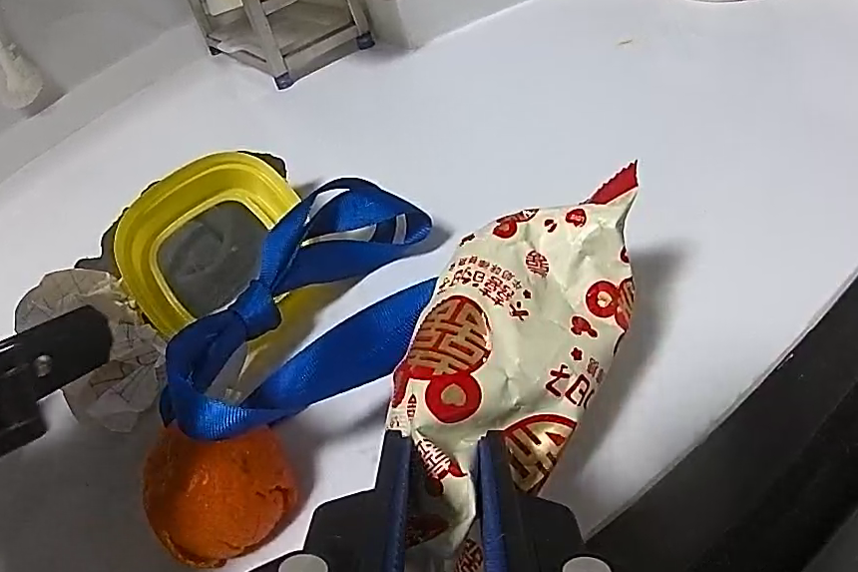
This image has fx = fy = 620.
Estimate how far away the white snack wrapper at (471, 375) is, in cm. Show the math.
Physical span ≈ 4.0 cm
Endpoints: (411, 344), (574, 428)
Span in the image = sqrt((574 - 411)^2 + (428 - 344)^2) = 183 px
Depth = focal length * physical span / span in the image = 620 * 4.0 / 183 = 13.6 cm
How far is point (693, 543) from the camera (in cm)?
13.0
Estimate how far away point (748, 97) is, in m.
0.264
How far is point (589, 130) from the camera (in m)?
0.270
